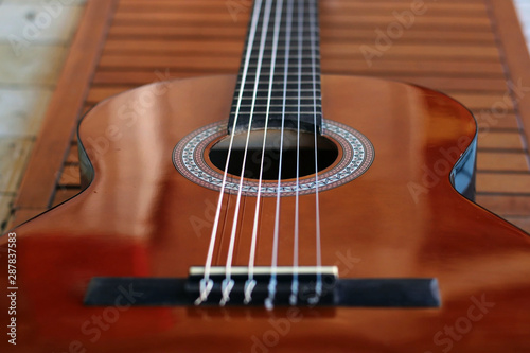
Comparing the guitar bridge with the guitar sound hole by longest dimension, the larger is the guitar bridge.
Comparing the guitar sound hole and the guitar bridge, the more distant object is the guitar sound hole.
